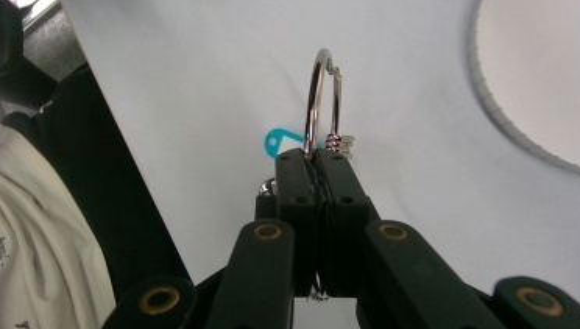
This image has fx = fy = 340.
<question>Which of the two, pixel 234,67 or pixel 105,156, is further from the camera?</question>
<answer>pixel 105,156</answer>
<question>What's the depth of pixel 58,201 in this frame?</question>
<answer>0.369 meters</answer>
<question>Which is farther out, pixel 248,127 or pixel 487,195?</question>
<answer>pixel 248,127</answer>
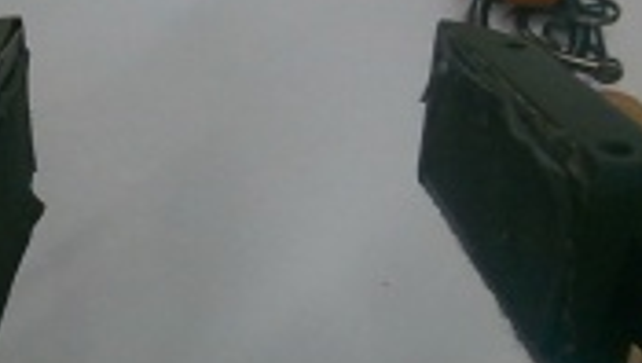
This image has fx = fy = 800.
<question>Which of the two, pixel 519,20 or pixel 214,122, is further from the camera?</question>
<answer>pixel 519,20</answer>
<question>What's the depth of pixel 115,71 in this frame?</question>
<answer>0.162 meters</answer>
<question>Which is farther out, pixel 574,210 or pixel 280,273?</question>
<answer>pixel 280,273</answer>
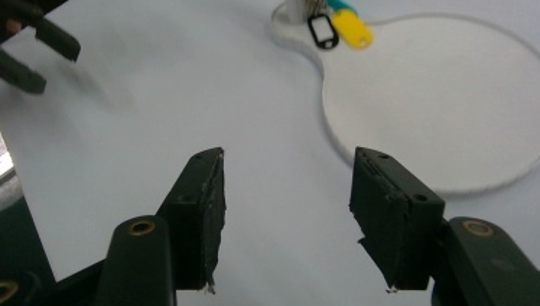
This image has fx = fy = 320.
<question>Which of the two, pixel 20,52 or pixel 236,111, is further from the camera?</question>
<answer>pixel 20,52</answer>
<question>What's the depth of pixel 282,251 in this frame?</question>
<answer>0.225 meters</answer>
<question>Which is farther out, pixel 446,45 or pixel 142,101?</question>
<answer>pixel 142,101</answer>
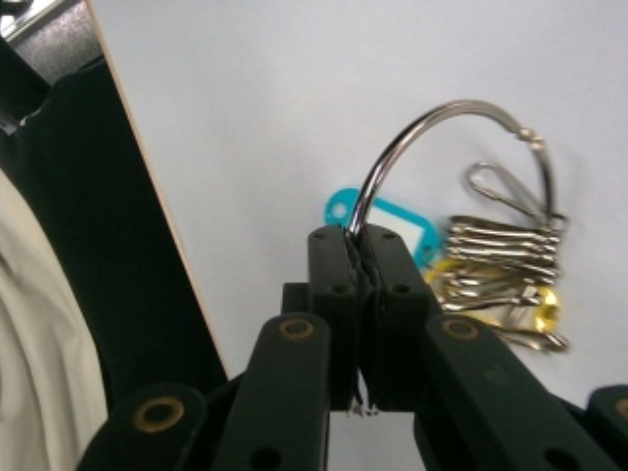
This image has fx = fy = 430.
<question>Which of the two, pixel 65,324 or pixel 226,297, is further from the camera?</question>
<answer>pixel 65,324</answer>
<question>What's the depth of pixel 187,157 in this frame?</question>
<answer>0.203 meters</answer>
<question>Which is farther out, pixel 18,252 or pixel 574,387?</question>
<answer>pixel 18,252</answer>
